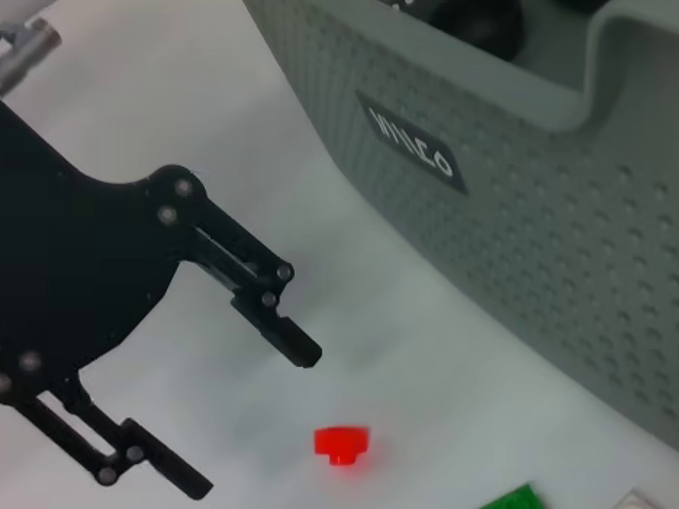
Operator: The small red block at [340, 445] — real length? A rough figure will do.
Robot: I'd say 2 centimetres.
